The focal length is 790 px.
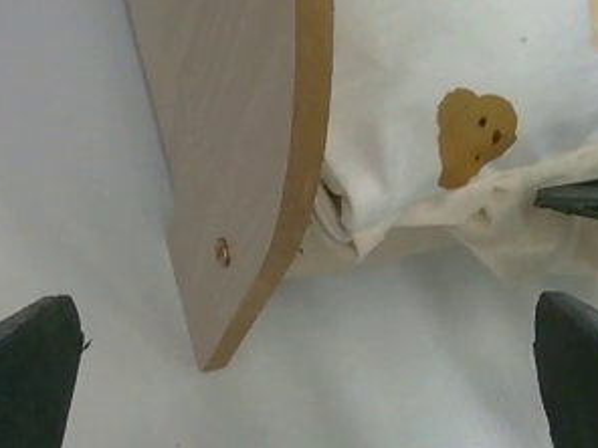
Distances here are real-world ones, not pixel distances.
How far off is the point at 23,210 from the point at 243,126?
7.09 inches

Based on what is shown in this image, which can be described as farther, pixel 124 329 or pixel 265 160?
pixel 124 329

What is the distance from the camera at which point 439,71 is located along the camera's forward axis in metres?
0.270

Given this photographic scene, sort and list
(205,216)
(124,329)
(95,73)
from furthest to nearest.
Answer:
(95,73)
(124,329)
(205,216)

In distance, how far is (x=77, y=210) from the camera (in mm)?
407

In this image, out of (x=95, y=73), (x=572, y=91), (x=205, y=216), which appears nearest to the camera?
(x=572, y=91)

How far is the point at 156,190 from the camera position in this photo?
423 mm

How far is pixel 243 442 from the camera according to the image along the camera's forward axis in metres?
0.378

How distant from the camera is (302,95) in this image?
0.221m

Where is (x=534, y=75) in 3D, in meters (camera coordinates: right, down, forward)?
(0.084, -0.053, 0.279)

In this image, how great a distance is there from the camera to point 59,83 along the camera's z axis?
1.431 ft

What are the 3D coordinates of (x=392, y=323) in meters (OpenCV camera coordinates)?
(0.051, 0.054, 0.426)

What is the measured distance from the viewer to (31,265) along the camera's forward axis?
388 millimetres

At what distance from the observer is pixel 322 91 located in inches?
8.73

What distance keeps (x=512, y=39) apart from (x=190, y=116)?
134mm

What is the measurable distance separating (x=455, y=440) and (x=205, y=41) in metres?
0.242

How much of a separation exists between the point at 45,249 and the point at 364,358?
0.562 feet

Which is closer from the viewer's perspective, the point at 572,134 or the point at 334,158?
the point at 334,158

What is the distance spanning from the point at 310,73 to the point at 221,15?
6.8 centimetres

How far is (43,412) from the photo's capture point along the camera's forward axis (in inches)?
5.16

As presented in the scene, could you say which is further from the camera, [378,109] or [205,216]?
[205,216]

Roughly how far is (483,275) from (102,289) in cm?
21.3

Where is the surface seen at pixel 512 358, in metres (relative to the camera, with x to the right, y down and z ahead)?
(0.118, 0.074, 0.436)
